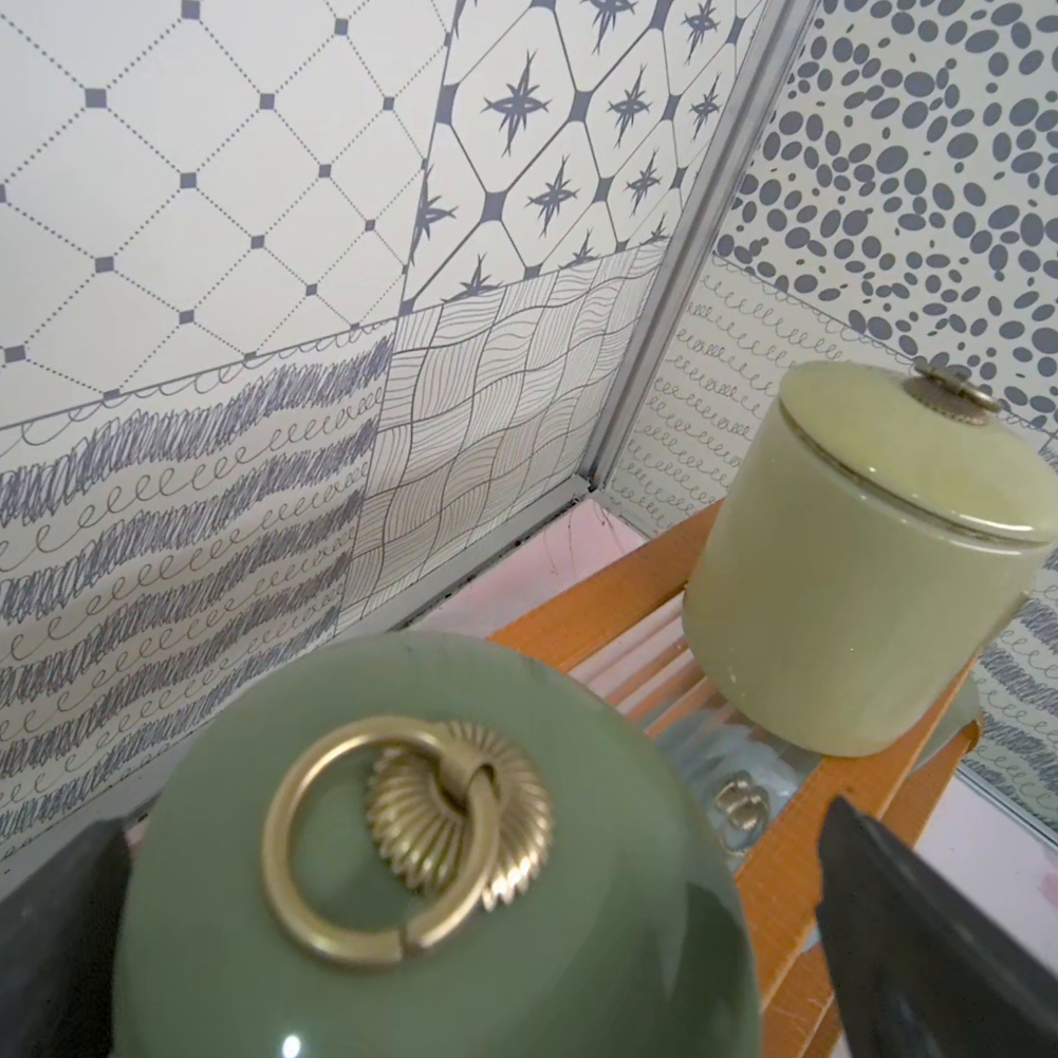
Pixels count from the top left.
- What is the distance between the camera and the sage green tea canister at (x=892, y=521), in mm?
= 172
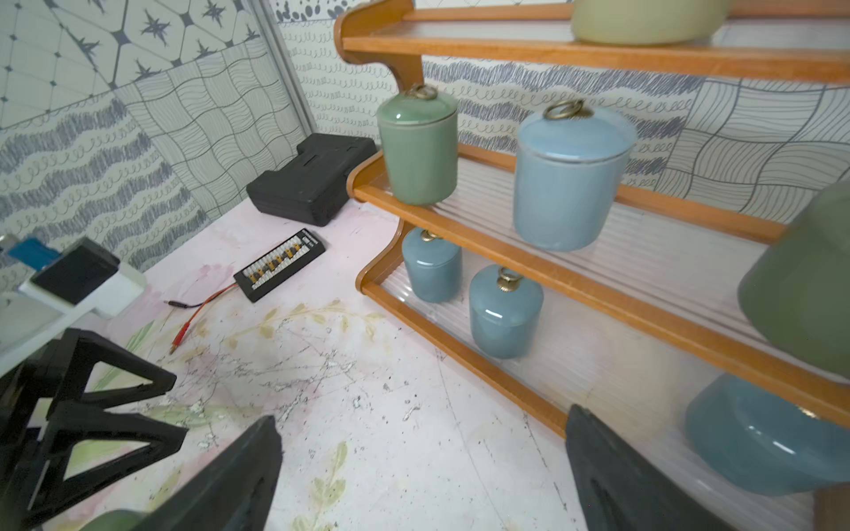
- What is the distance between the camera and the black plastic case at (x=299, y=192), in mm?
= 557
